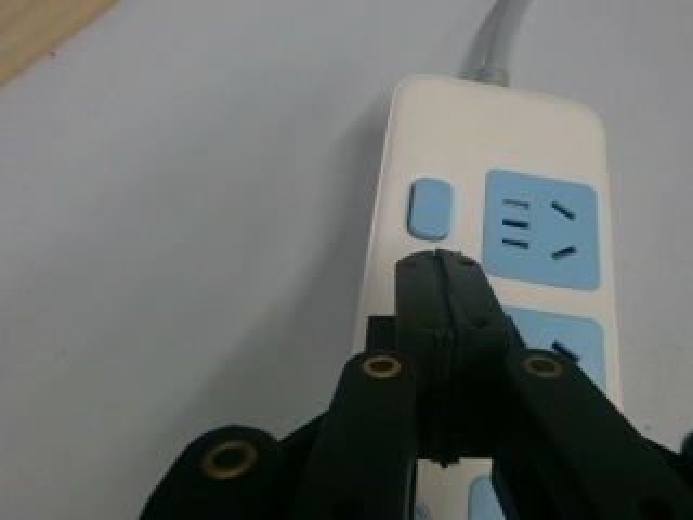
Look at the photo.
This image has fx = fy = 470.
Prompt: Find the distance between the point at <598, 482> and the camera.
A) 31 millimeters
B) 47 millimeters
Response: B) 47 millimeters

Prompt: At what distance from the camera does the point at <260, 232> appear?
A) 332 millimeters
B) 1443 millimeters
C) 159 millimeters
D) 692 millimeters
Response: C) 159 millimeters

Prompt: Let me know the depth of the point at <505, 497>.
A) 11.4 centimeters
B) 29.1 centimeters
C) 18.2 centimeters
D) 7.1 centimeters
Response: D) 7.1 centimeters

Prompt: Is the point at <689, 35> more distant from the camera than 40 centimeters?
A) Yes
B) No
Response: B) No

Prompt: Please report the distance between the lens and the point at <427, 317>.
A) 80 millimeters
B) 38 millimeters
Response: A) 80 millimeters

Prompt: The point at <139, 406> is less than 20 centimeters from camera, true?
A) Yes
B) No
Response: A) Yes

